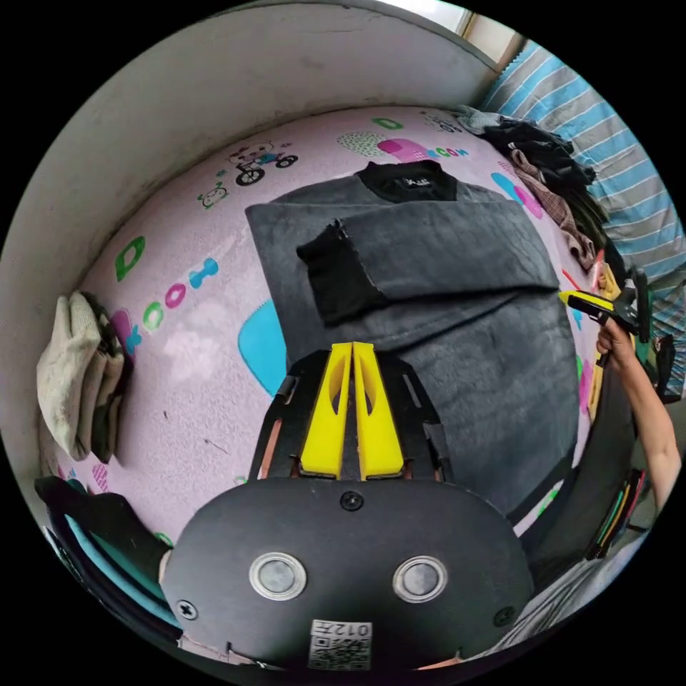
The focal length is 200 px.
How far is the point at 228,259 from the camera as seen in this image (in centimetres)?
22.2

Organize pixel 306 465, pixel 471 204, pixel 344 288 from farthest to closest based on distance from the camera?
pixel 471 204, pixel 344 288, pixel 306 465

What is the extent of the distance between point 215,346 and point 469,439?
0.328 metres

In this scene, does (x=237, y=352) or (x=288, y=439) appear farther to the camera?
(x=237, y=352)

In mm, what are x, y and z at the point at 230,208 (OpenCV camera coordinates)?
(-175, -214, 234)

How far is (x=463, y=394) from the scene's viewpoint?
0.702 feet

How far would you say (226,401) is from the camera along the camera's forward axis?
7.80 inches

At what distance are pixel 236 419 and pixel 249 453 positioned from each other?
4.1 centimetres

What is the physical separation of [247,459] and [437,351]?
0.249 metres

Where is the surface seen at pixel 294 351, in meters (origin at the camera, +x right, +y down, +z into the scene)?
(-0.050, 0.002, 0.198)

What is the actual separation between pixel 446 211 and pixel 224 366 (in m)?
0.367

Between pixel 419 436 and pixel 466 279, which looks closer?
pixel 419 436

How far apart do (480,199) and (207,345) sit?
503mm

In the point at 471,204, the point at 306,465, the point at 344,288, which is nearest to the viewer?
the point at 306,465

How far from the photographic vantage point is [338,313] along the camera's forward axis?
7.76 inches

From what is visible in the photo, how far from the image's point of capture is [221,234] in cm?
22.6

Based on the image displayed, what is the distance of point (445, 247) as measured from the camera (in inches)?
8.80

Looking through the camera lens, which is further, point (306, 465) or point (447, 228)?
point (447, 228)

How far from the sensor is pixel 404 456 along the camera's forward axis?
0.063 meters

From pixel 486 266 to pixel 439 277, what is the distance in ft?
0.290

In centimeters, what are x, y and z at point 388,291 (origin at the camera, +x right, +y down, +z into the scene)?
(4.5, -6.0, 20.2)

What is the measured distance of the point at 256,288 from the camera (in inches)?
8.64

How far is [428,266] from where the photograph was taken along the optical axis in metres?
0.214
